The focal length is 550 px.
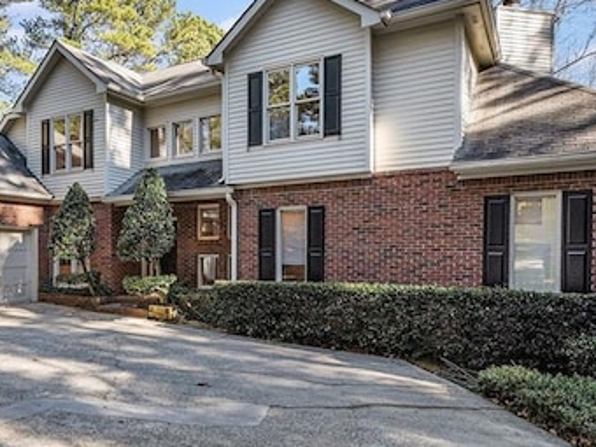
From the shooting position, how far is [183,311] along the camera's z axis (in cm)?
1191

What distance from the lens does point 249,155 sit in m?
11.9

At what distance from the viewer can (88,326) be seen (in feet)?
34.1

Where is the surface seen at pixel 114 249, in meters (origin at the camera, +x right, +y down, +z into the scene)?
(-4.87, 0.71, 14.03)

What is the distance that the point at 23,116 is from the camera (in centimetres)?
1528

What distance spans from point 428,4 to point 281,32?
9.79 ft

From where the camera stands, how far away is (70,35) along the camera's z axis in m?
22.4

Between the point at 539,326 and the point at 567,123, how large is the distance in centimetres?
401

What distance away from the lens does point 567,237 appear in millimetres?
9830

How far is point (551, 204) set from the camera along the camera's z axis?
10.1 m

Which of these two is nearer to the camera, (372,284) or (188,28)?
(372,284)

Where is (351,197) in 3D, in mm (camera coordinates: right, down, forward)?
(986, -553, 11199)

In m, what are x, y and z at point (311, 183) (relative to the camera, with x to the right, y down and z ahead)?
(0.21, -0.86, 11.49)

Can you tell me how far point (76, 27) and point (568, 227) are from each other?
20.8 meters

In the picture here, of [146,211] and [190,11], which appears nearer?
[146,211]

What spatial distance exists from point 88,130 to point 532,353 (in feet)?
36.8

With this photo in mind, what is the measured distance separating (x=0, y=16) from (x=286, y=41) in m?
16.3

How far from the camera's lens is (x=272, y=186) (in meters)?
11.8

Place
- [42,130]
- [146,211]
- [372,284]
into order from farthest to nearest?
[42,130], [146,211], [372,284]

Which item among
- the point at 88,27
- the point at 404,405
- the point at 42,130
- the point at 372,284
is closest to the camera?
the point at 404,405

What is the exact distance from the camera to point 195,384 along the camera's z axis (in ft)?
22.3

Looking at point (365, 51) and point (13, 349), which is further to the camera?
point (365, 51)

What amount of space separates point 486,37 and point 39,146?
11826 millimetres
